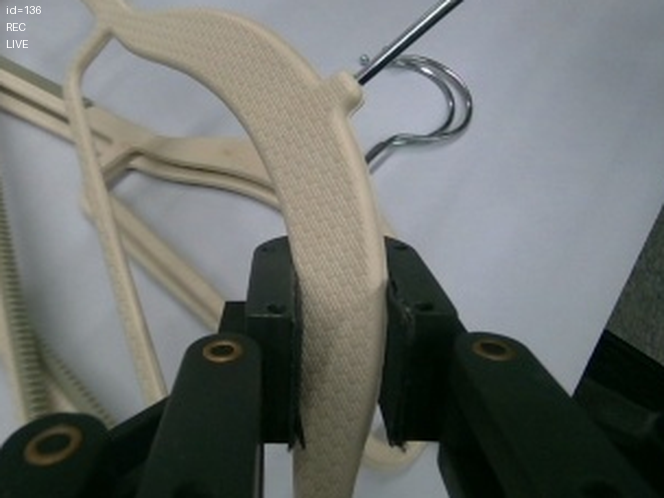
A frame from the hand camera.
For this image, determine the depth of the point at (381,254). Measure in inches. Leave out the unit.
3.4

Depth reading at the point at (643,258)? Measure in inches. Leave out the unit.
35.8

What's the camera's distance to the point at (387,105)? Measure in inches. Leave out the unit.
8.4

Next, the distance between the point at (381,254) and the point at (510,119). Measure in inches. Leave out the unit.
6.2

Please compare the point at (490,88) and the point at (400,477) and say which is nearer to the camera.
point at (400,477)

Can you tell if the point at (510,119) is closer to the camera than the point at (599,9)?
Yes

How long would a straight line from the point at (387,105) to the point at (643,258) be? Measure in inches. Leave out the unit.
34.6

